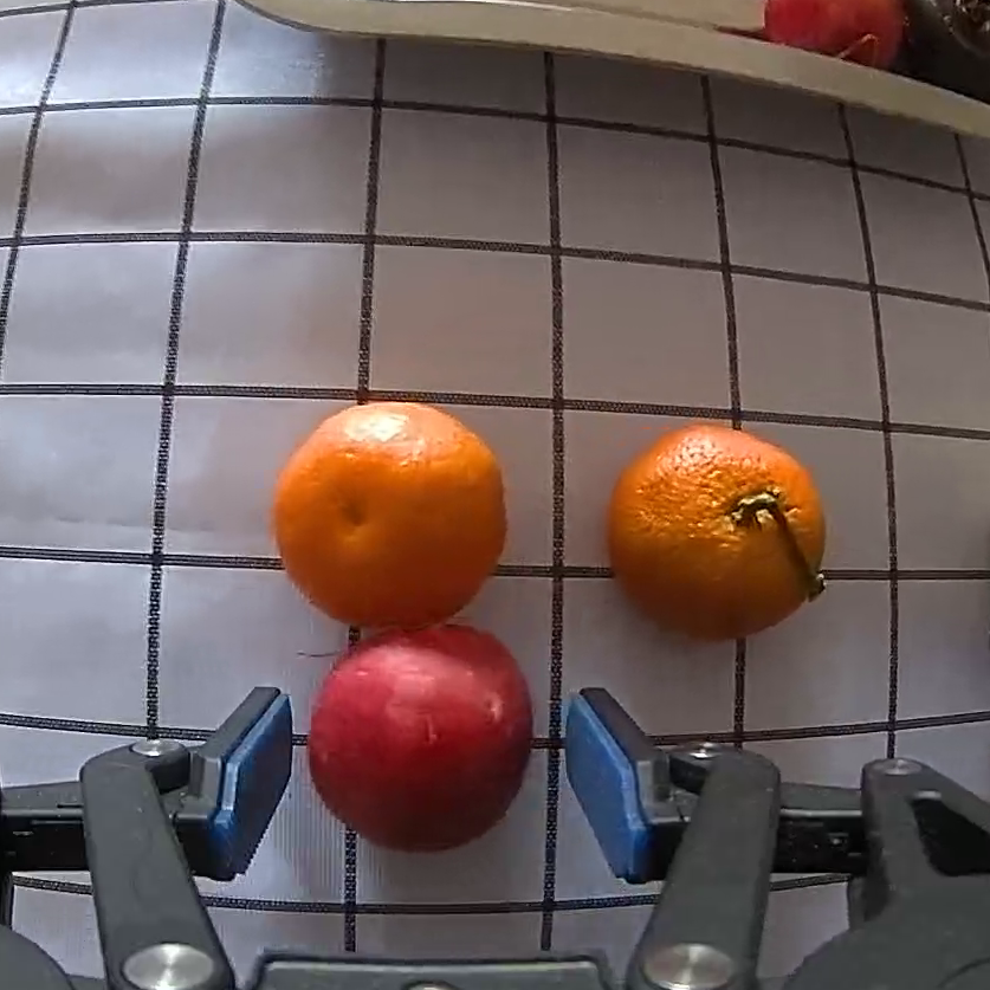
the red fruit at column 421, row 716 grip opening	4 cm
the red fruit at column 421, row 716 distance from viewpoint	14 cm
